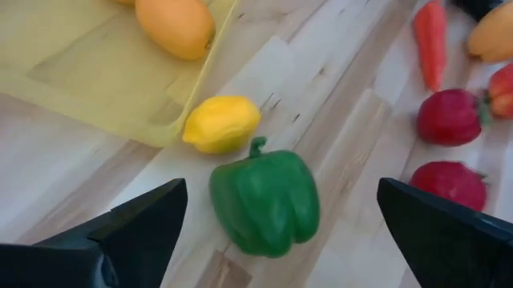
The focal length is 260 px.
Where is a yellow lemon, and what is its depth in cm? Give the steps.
Location: (222, 124)
Endpoints: (204, 152), (238, 95)
Apparent span = sqrt((238 - 204)^2 + (152 - 95)^2) = 66 px
Actual span: about 5.7 cm
Depth = focal length * actual span / apparent span = 260 * 5.7 / 66 = 22.5 cm
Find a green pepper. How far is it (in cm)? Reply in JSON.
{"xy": [264, 199], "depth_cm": 17.3}
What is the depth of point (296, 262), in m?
0.236
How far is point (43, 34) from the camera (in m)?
0.237
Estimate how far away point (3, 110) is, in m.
0.209
